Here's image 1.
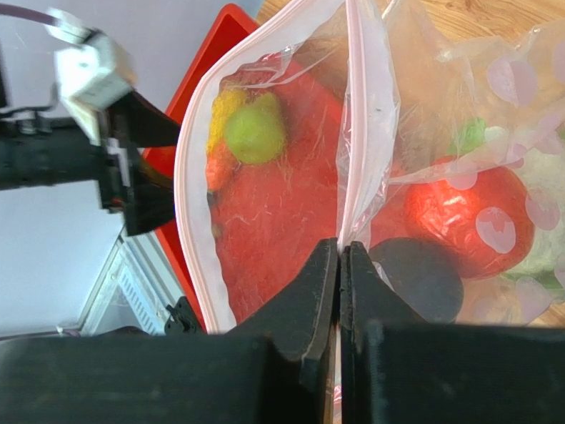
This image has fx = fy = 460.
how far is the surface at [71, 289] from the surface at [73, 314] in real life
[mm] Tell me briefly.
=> I get 68 mm.
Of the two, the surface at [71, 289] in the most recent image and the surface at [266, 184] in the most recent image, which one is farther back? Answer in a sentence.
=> It would be the surface at [71, 289] in the most recent image.
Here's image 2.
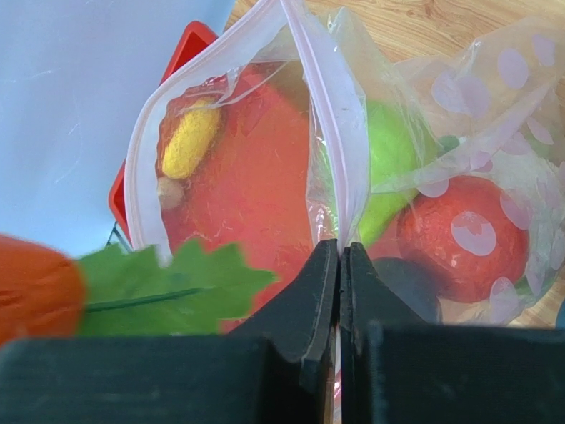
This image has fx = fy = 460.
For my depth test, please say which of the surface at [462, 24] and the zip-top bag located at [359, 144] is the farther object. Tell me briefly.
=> the surface at [462, 24]
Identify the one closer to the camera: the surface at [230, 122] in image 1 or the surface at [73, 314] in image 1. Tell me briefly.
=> The surface at [230, 122] in image 1, I think.
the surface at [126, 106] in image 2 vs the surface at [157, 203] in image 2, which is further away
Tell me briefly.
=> The farther one is the surface at [126, 106] in image 2.
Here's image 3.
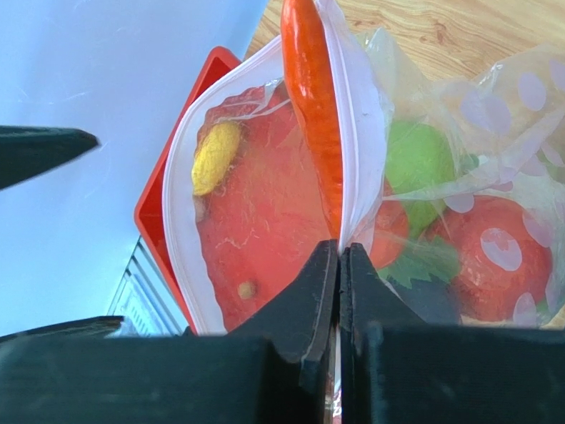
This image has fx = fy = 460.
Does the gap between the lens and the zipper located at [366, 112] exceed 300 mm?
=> no
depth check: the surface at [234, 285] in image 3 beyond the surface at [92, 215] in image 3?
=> no
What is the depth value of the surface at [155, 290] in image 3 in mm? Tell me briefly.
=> I'd say 806 mm.
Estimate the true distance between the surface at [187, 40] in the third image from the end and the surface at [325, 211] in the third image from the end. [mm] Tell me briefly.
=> roughly 588 mm
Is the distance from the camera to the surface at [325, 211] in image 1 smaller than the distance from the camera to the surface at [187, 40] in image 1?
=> yes
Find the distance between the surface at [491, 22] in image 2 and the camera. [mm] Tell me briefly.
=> Depth: 394 mm.
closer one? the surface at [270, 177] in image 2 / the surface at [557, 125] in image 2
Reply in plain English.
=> The surface at [270, 177] in image 2, by the look of it.
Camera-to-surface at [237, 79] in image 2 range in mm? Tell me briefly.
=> It's about 185 mm away.
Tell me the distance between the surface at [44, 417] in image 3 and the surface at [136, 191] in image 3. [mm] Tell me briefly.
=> Looks like 796 mm.
